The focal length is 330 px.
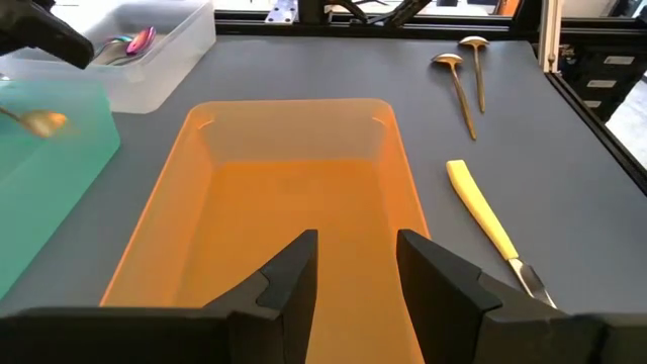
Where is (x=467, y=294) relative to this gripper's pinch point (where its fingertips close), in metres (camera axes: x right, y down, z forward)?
(0.018, 0.002, -0.046)

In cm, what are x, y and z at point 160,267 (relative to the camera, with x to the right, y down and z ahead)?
(-11.9, 5.9, 23.4)

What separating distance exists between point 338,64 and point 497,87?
23.3cm

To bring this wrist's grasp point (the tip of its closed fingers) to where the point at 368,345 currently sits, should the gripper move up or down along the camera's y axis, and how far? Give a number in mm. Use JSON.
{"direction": "down", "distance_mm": 89}

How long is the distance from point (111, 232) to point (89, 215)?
3.4 cm

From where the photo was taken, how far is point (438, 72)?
19.10 inches

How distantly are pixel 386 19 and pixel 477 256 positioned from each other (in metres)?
0.455

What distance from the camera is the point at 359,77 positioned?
18.77 inches

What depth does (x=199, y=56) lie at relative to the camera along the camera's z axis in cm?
51.4

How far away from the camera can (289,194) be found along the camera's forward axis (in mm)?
315

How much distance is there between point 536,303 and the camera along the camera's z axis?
61 mm

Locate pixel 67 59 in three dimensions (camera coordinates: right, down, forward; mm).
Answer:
(-180, -88, 225)

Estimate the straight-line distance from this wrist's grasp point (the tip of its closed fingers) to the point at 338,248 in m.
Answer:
0.168

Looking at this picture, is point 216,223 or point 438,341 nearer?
point 438,341

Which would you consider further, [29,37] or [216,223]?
[216,223]

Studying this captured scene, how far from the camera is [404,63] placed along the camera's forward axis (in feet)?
1.660

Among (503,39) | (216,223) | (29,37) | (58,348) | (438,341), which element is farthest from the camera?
(503,39)

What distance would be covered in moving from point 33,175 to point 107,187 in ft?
0.221

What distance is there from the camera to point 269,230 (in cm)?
28.7

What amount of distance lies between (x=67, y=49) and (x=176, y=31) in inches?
9.82

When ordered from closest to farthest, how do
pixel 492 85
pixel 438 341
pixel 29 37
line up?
pixel 438 341, pixel 29 37, pixel 492 85

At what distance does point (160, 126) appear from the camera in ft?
1.294

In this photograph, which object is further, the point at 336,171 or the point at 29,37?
the point at 336,171

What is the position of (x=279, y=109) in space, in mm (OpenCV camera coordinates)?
(-44, -71, 306)

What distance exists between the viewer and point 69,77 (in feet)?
1.192

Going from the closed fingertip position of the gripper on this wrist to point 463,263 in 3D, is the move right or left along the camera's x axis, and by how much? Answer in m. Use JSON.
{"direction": "right", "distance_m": 0.023}

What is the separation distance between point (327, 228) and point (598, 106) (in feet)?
2.137
